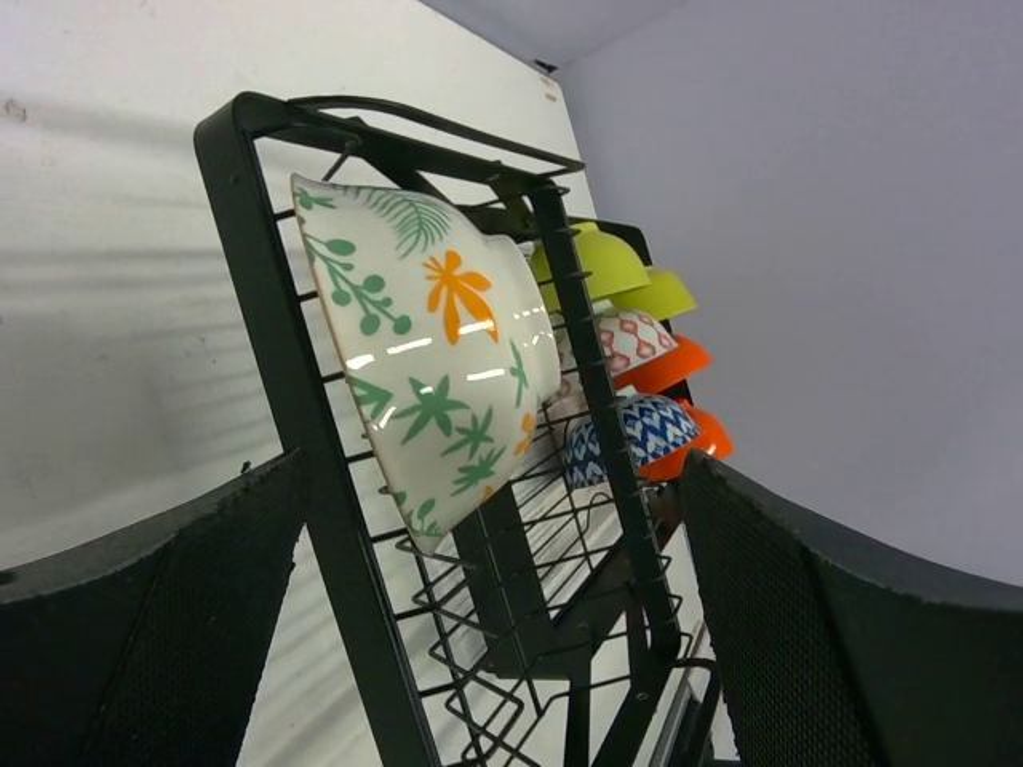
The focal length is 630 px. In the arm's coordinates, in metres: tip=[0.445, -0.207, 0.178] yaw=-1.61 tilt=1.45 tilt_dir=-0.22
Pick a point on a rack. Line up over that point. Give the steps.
Rack: at (523, 598)
Spot straight below the gripper: (422, 506)
Offset right in the image ≈ 0.193 m
Offset up in the image ≈ 0.018 m (measured parallel to the ground, though from here the point appears below the landing spot)
Image right, in the arm's axes = (cos(yaw), sin(yaw)) = (cos(-1.61), sin(-1.61)) = (-0.039, -0.999)
Image up, in the arm's axes = (-sin(yaw), cos(yaw)) = (0.999, -0.039)
Move = offset right × image right + offset up × image up = 0.193 × (-0.039, -0.999) + 0.018 × (0.999, -0.039) = (0.010, -0.194) m
Target = tip + move = (0.445, -0.207) + (0.010, -0.194) = (0.455, -0.401) m
Distance to move = √(0.010² + (-0.194)²) = 0.194 m
Lined up before moving (within 0.02 m)? 0.194 ≥ 0.02, so no
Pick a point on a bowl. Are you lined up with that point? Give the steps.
Bowl: at (438, 323)
Spot straight below the gripper: (422, 506)
Offset right in the image ≈ -0.021 m (measured parallel to the ground, though from here the point appears right of the landing spot)
Offset up in the image ≈ 0.036 m
Image right, in the arm's axes = (cos(yaw), sin(yaw)) = (cos(-1.61), sin(-1.61)) = (-0.039, -0.999)
Image up, in the arm's axes = (-sin(yaw), cos(yaw)) = (0.999, -0.039)
Move = offset right × image right + offset up × image up = -0.021 × (-0.039, -0.999) + 0.036 × (0.999, -0.039) = (0.037, 0.020) m
Target = tip + move = (0.445, -0.207) + (0.037, 0.020) = (0.482, -0.187) m
Distance to move = √(0.037² + 0.020²) = 0.042 m
Lined up (within 0.02 m)? 0.042 ≥ 0.02, so no
